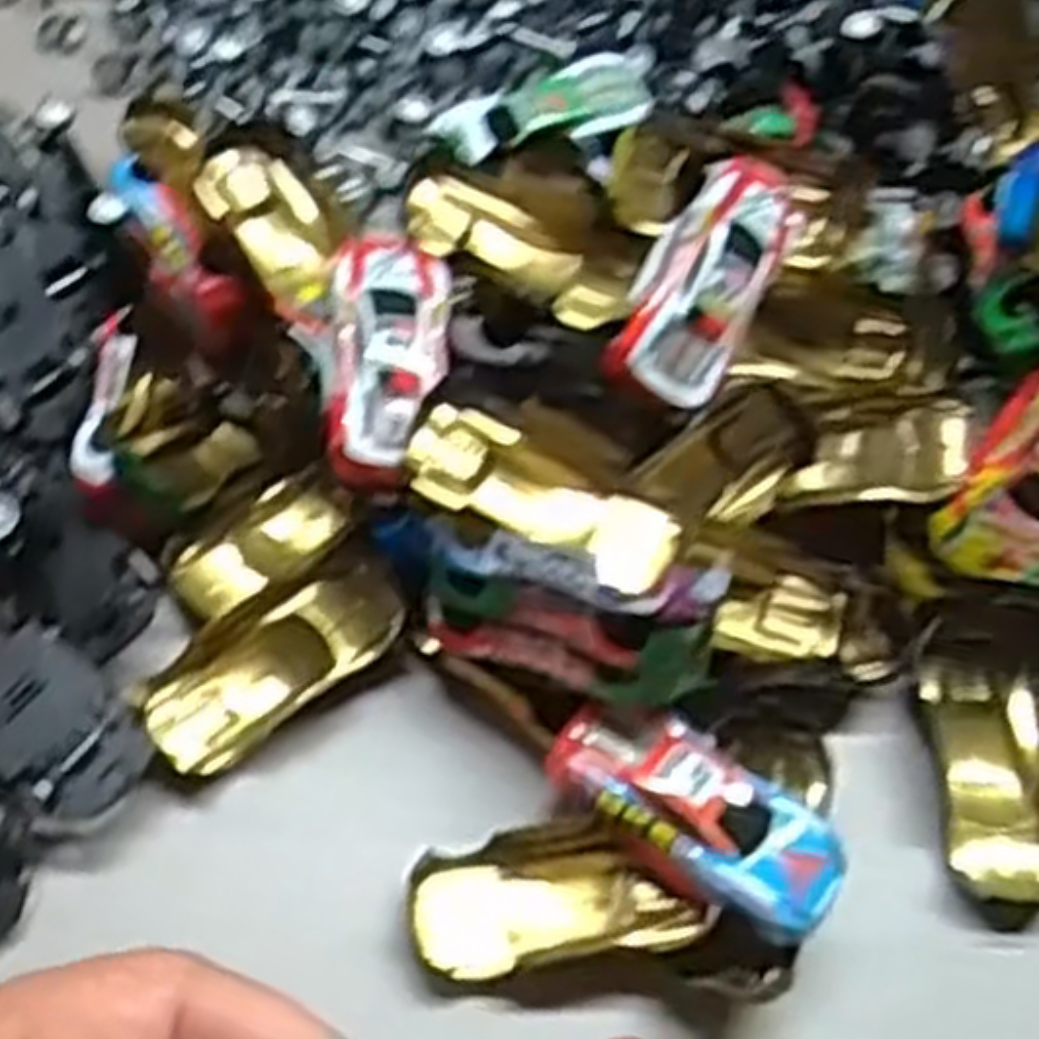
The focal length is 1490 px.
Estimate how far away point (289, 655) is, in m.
0.34
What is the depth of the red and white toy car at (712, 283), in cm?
35.8
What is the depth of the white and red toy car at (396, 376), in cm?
34.4
